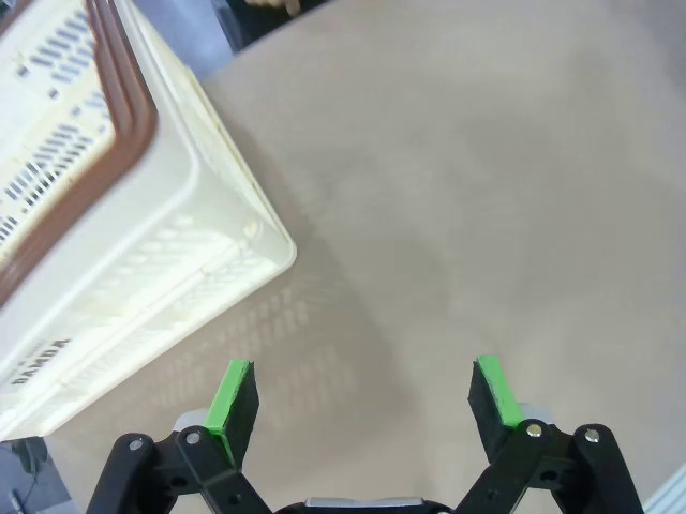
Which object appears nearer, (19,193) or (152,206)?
(152,206)

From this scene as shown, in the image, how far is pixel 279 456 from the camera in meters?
0.288

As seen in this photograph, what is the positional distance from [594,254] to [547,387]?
0.115 meters

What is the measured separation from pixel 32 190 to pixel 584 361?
57.5cm

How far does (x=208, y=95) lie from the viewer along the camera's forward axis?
36.1cm

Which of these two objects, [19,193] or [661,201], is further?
[19,193]

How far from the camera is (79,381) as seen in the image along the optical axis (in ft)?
0.900

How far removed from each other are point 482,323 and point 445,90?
20.6cm

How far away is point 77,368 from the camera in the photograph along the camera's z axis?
23.0 cm

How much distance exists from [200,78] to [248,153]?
14.5cm

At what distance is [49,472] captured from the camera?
0.343m

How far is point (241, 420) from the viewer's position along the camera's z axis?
0.377 feet

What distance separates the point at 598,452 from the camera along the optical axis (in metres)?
0.074

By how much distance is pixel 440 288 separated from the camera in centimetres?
29.1

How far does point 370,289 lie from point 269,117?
0.186 m

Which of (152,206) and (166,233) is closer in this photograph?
(152,206)

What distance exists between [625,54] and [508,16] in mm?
139

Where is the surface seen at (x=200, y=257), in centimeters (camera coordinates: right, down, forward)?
(-8.2, -0.3, 21.7)

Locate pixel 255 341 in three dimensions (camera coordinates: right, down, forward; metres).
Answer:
(-0.070, 0.063, 0.308)

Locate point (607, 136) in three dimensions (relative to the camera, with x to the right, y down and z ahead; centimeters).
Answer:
(24.4, -11.7, 28.5)

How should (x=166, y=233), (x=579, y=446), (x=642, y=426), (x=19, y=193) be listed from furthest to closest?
(x=19, y=193) > (x=642, y=426) > (x=166, y=233) > (x=579, y=446)

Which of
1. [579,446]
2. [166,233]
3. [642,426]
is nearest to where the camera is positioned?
[579,446]

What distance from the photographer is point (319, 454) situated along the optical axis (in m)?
0.284
